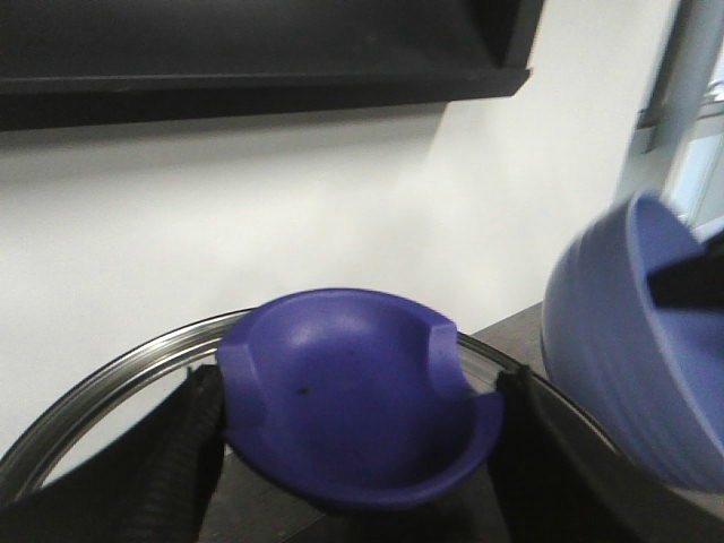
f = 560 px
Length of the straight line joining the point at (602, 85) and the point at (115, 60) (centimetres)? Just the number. 57.5
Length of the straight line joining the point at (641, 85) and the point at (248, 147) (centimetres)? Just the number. 56.7
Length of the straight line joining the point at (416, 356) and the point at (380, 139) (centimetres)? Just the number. 36.3
